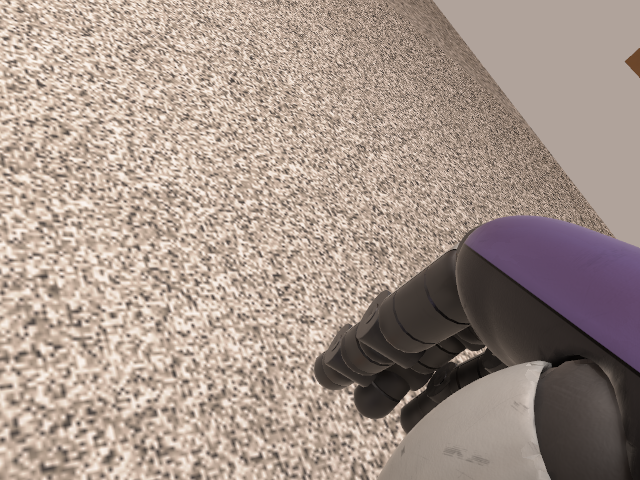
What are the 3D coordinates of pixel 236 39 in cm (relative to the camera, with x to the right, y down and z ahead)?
(-16.5, -39.7, 118.2)

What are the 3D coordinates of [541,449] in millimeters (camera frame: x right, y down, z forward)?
(44, 41, 117)

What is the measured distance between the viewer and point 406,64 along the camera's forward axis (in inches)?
65.69

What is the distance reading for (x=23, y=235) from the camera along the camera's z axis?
0.63 meters

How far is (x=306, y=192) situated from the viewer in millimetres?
984

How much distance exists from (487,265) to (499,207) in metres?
1.28

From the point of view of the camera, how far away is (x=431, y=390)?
334mm

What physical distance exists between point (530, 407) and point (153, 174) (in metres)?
0.74

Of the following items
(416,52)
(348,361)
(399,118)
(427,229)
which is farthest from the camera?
(416,52)

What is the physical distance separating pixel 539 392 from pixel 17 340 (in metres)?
0.54

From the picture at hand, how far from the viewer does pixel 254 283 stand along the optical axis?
78.1cm

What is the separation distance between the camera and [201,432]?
604mm

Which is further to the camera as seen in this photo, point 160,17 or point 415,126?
point 415,126

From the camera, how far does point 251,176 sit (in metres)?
0.93

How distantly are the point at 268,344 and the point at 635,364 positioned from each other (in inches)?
25.14

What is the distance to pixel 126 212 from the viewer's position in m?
0.73

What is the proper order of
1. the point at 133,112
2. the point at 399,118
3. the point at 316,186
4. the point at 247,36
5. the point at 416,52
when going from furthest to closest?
the point at 416,52 > the point at 399,118 > the point at 247,36 > the point at 316,186 > the point at 133,112

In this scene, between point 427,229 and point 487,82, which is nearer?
point 427,229

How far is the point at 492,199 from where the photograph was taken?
1413mm

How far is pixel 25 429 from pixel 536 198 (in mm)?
1386

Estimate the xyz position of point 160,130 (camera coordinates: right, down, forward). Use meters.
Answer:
(-0.232, -0.159, 0.868)

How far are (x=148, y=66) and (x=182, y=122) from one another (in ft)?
0.41

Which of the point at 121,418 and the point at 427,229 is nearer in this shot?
the point at 121,418
